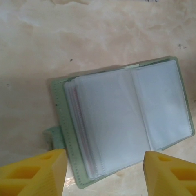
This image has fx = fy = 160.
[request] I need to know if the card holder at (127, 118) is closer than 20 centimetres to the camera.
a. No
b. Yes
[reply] b.
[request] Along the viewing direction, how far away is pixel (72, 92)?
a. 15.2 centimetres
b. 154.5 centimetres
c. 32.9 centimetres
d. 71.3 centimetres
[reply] a.
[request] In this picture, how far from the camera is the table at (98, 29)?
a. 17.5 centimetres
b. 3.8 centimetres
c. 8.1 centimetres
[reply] a.
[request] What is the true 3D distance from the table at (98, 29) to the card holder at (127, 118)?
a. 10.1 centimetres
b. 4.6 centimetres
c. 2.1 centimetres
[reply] a.
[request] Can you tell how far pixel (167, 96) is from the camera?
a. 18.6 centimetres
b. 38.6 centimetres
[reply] a.
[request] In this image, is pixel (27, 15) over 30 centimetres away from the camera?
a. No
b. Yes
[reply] a.
